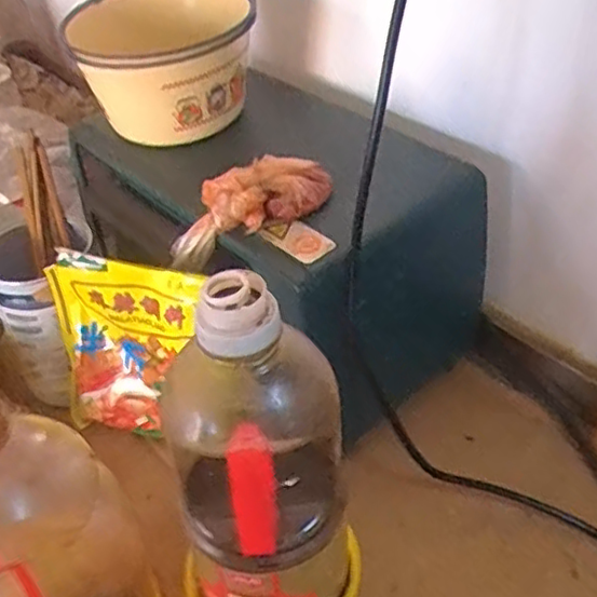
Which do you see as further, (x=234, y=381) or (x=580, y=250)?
(x=580, y=250)

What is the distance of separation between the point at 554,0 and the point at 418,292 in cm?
22.7

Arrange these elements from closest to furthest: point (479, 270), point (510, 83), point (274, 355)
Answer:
1. point (274, 355)
2. point (510, 83)
3. point (479, 270)

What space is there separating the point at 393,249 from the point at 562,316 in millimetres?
202

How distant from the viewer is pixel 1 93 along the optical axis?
768 mm

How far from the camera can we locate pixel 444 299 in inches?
23.46

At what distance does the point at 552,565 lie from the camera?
550 mm

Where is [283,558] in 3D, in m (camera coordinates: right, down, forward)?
(-0.007, 0.123, 0.342)

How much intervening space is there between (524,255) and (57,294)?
39.2cm

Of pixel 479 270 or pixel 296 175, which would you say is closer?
pixel 296 175

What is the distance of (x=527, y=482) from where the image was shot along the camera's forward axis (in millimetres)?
614

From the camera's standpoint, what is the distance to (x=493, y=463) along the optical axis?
62.0 cm

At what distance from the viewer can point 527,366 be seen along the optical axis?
0.73 metres

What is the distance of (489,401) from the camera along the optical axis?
25.69 inches

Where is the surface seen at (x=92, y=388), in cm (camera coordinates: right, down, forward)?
(-18.0, 7.8, 62.2)

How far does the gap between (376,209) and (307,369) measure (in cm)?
26.1

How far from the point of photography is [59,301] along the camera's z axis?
0.59 m

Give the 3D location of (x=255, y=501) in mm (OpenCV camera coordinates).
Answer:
(-19, 90, 319)

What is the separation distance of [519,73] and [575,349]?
24.8cm

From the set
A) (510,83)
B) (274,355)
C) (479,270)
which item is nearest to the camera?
(274,355)

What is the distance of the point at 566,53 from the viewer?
1.668ft

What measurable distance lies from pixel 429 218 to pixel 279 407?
272mm

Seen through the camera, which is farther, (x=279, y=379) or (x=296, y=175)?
(x=296, y=175)
